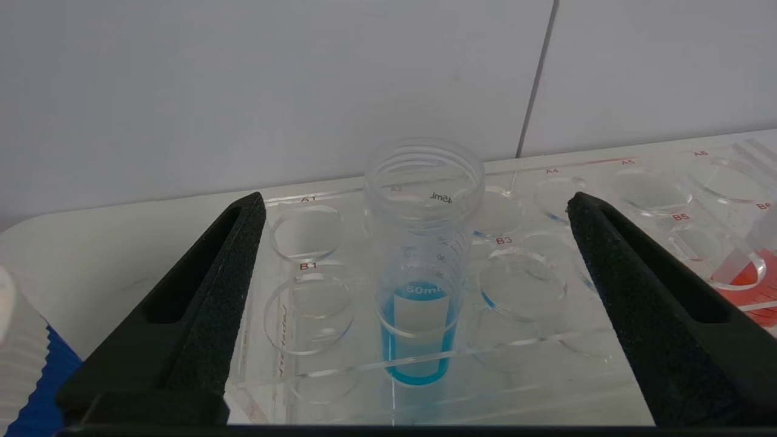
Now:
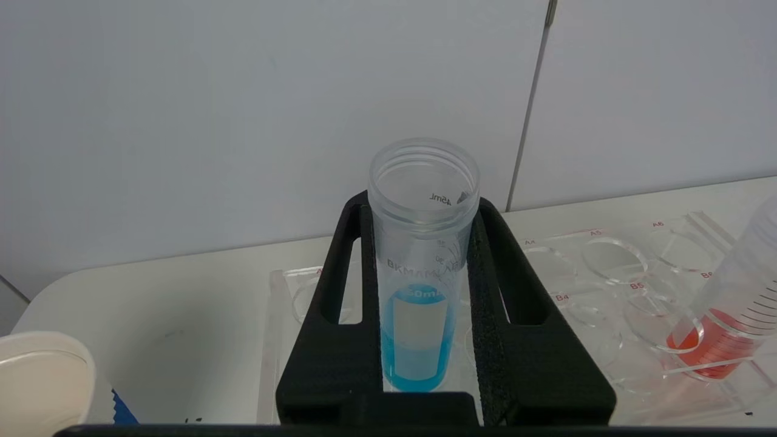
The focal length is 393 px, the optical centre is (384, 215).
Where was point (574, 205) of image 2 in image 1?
[599, 139]
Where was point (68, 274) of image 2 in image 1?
[29, 217]
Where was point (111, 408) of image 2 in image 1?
[44, 347]
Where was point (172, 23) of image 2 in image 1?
out of view
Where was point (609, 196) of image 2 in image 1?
[639, 129]
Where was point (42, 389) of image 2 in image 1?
out of view
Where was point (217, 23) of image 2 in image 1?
out of view
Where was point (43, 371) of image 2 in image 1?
out of view
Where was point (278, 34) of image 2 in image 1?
out of view
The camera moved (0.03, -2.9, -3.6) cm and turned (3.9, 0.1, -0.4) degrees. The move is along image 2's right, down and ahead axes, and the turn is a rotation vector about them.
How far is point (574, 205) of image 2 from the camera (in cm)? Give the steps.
In image 1: (599, 139)
Lens distortion: small
With the camera's turn undone = (599, 139) rotated by (-3.9, -0.1, 0.4) degrees = (596, 168)
Parallax in y = 168 − 205 = -37 px
Pixels from centre = 168 − 215 = -47 px
Depth = (focal length × move down − pixels from centre × move ahead) ÷ parallax = (393 × (-2.9) − (-47) × (-3.6)) ÷ (-37) = (-1139.7 − 169.2) ÷ (-37) = -1308.9 ÷ (-37) = 35.4 cm
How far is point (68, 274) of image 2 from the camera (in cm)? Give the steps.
In image 1: (29, 217)
Lens distortion: small
With the camera's turn undone = (29, 217) rotated by (-3.9, -0.1, 0.4) degrees = (27, 241)
Parallax in x = 27 − 68 = -41 px
Pixels from centre = 27 − 384 = -357 px
Depth = (focal length × move right − pixels from centre × move ahead) ÷ parallax = (393 × 0.03 − (-357) × (-3.6)) ÷ (-41) = (11.79 − 1285.2) ÷ (-41) = -1273.41 ÷ (-41) = 31.1 cm
